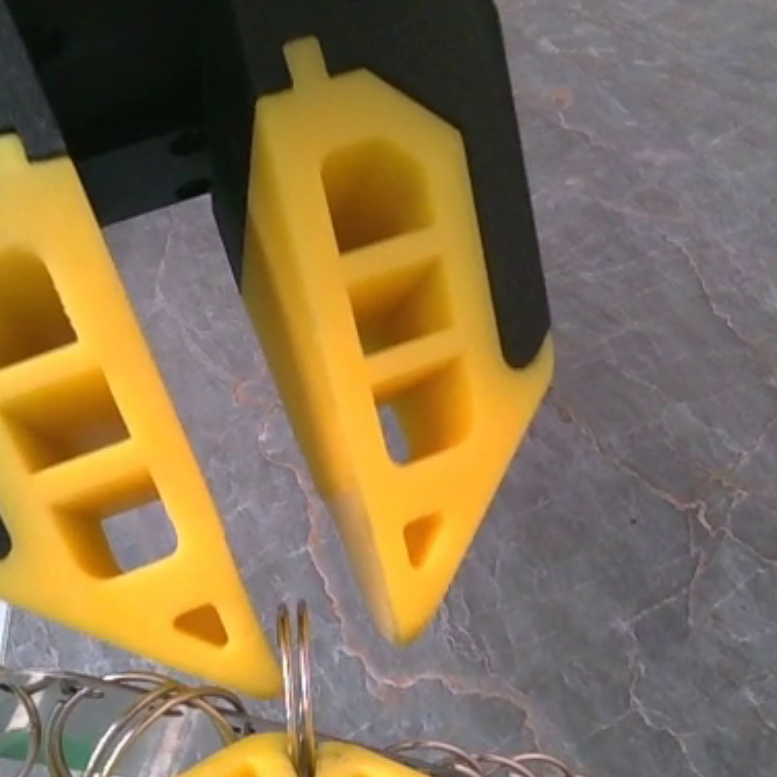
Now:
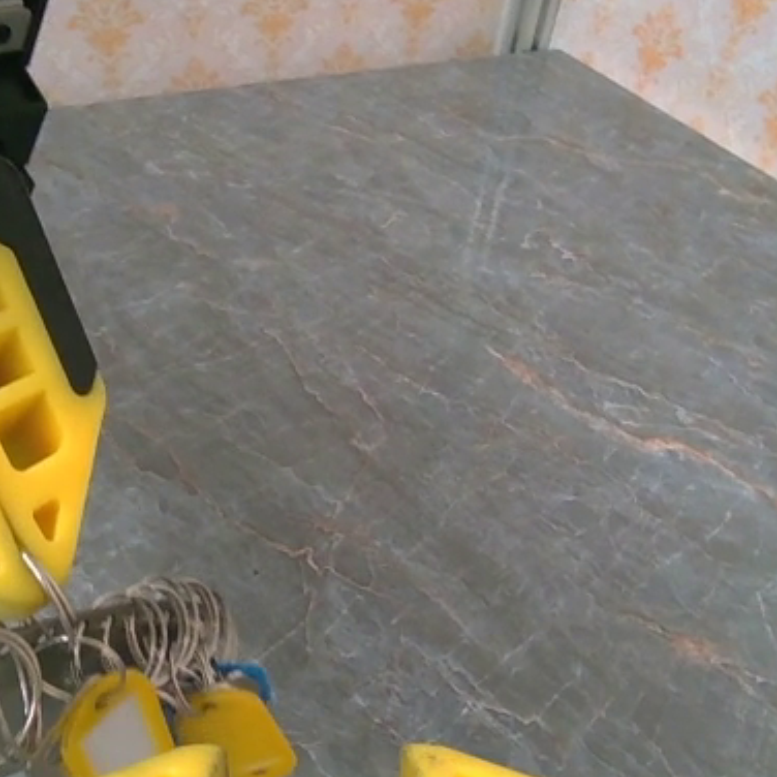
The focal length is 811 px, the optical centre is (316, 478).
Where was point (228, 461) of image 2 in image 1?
[611, 388]
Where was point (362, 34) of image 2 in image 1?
out of view
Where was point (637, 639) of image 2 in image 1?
out of view
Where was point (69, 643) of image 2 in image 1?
moved
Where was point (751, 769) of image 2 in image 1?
out of view
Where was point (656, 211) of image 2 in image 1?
out of view
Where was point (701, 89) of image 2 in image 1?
out of view
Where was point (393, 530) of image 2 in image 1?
out of view
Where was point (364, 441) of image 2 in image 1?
out of view
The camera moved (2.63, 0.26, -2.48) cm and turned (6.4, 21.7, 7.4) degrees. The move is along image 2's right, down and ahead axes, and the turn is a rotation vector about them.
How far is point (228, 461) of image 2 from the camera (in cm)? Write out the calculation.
Same point in image 1: (611, 388)
Lens distortion: small
With the camera's turn undone = (611, 388) rotated by (-6.4, -21.7, -7.4) degrees = (284, 467)
Disparity in x = 284 - 228 = 56 px
Pixels from centre = 284 - 316 = -32 px
Depth = (focal length * move right - pixels from centre * move ahead) / disparity = (811 * 2.63 - (-32) * (-2.48)) / 56 = (2132.93 - 79.36) / 56 = 2053.57 / 56 = 36.7 cm
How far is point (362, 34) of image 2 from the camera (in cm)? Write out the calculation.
Same point in image 1: out of view, so can't triangulate
Depth ~ 70.7 cm
